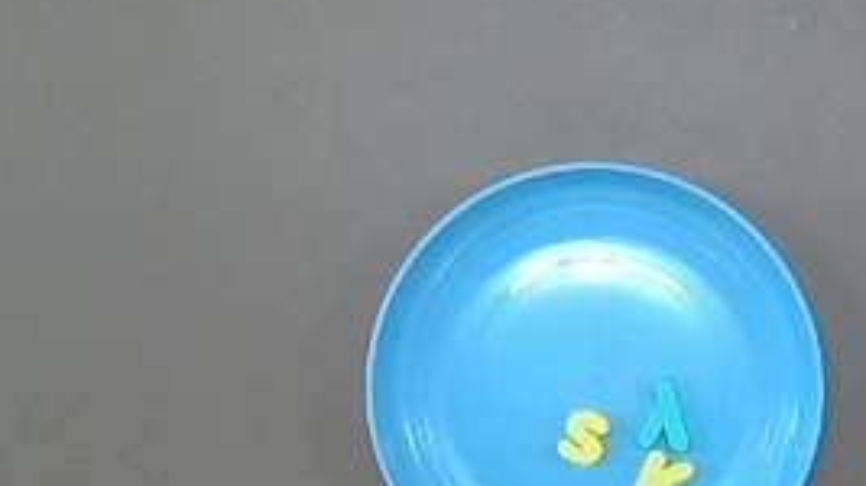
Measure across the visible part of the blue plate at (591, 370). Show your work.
Actual span ≈ 19.6 cm
Opposite edges: (368, 390), (822, 390)
Span in the image = 822 − 368 = 454 px
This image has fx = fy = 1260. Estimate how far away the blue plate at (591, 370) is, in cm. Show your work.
Distance = focal length × actual span ÷ span in the image = 1260 × 19.6 ÷ 454 = 54.4 cm
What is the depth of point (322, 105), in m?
0.56
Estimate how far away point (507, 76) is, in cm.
55.2
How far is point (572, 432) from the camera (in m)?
0.56
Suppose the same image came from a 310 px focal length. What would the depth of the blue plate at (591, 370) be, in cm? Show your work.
Distance = focal length × actual span ÷ span in the image = 310 × 19.6 ÷ 454 = 13.4 cm
